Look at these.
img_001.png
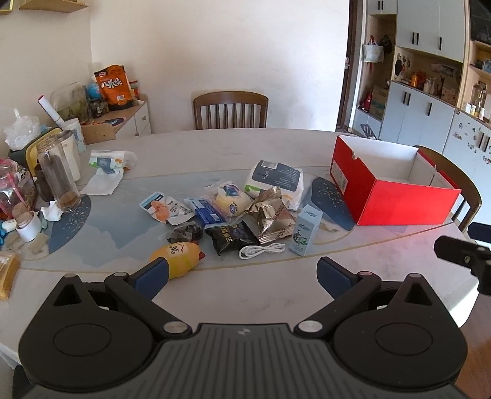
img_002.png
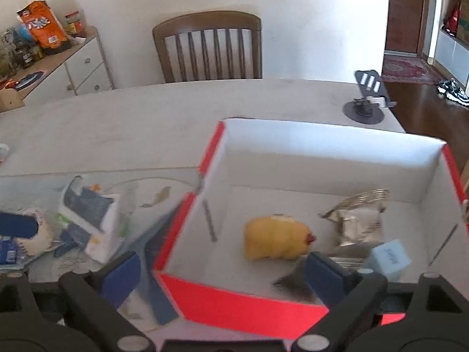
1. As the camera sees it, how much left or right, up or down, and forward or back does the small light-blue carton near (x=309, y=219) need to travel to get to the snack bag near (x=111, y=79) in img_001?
0.788 m to the left, 0.678 m up and 0.601 m forward
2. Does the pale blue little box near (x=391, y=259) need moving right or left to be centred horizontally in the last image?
Left
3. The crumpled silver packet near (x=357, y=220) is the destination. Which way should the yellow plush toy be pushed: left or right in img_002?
Right
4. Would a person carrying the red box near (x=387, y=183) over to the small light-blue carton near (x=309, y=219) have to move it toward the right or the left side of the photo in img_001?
Left
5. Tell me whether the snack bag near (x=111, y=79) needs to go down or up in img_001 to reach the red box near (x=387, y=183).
Down
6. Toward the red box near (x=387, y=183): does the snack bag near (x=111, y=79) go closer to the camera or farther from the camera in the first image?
Closer
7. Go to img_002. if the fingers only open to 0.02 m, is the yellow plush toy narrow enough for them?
No
